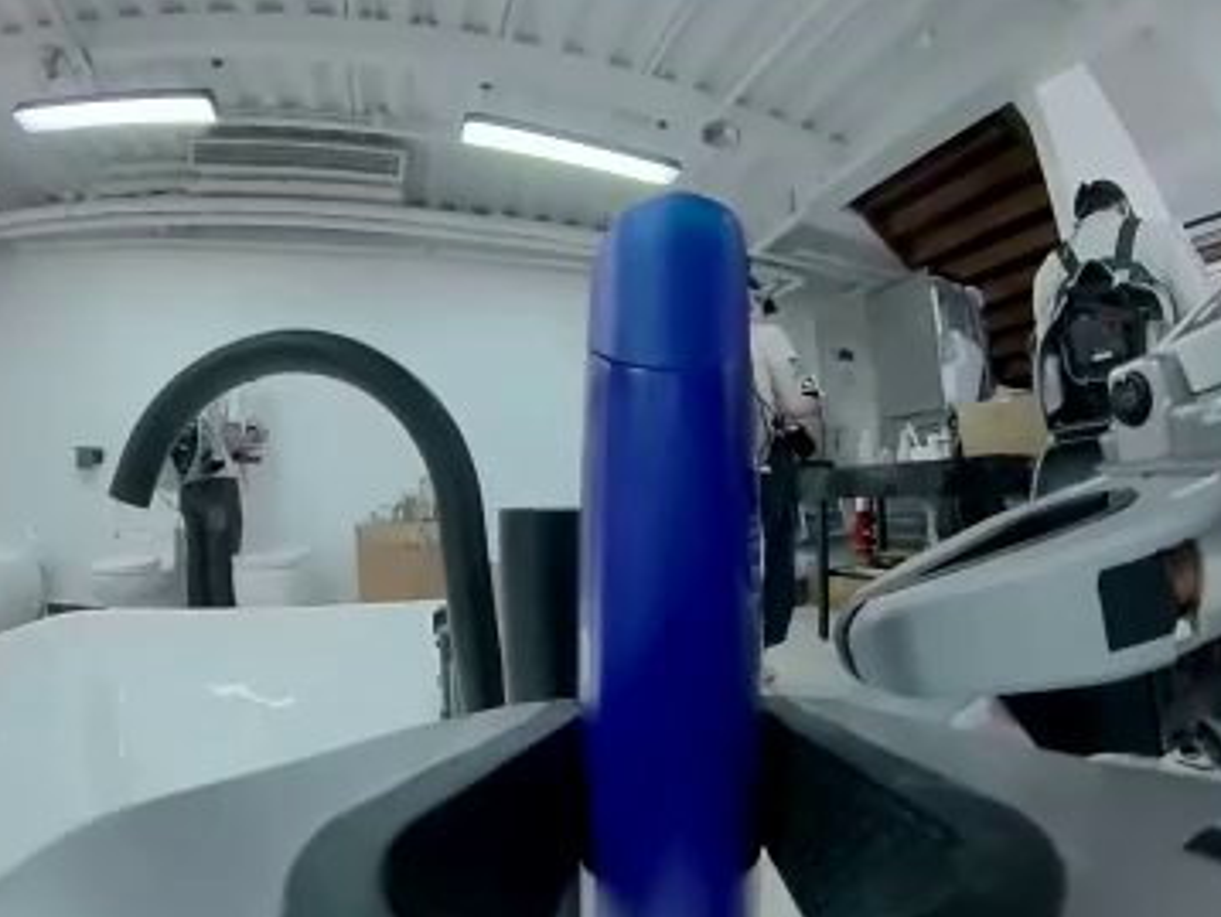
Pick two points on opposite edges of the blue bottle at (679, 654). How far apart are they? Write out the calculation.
Real size ≈ 2.8 cm
Edge pixels: (585, 656), (759, 653)
Apparent size = √((759 − 585)² + (656 − 653)²) = 174 px
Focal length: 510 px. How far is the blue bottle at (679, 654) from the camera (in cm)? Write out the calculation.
Depth = focal length × real size / apparent size = 510 × 2.8 / 174 = 8.2 cm
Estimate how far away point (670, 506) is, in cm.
7.8
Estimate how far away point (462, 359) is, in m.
3.240
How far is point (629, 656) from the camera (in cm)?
7.7
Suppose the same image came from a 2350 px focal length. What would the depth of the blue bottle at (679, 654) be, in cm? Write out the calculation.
Depth = focal length × real size / apparent size = 2350 × 2.8 / 174 = 37.8 cm
